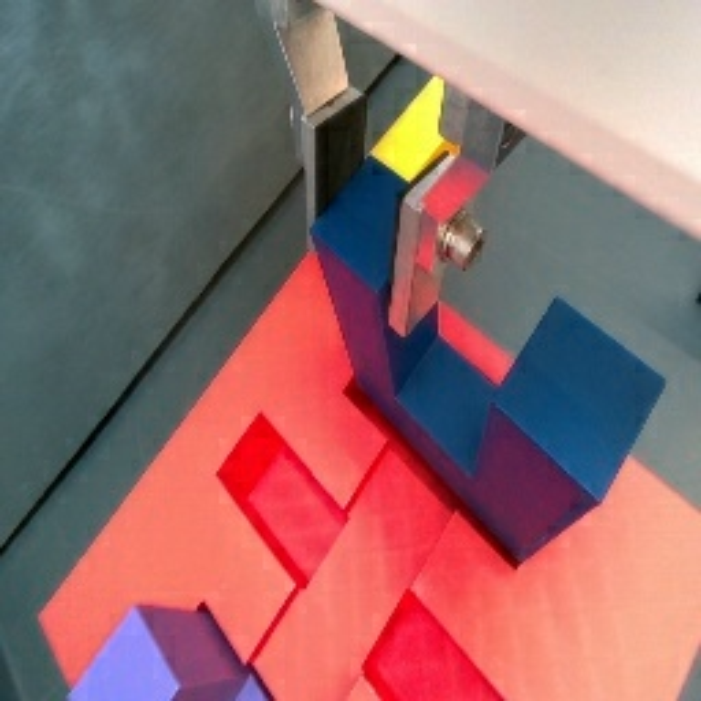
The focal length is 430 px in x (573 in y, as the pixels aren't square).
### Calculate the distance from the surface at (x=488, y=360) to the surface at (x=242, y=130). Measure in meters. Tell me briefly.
Around 0.229 metres, point to point.

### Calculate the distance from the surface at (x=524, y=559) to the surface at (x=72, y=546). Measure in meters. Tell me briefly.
Around 0.280 metres, point to point.

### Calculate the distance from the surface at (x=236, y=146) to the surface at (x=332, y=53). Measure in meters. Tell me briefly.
Around 0.220 metres, point to point.

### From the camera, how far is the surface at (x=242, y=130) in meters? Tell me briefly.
The camera is 0.329 metres from the surface at (x=242, y=130).

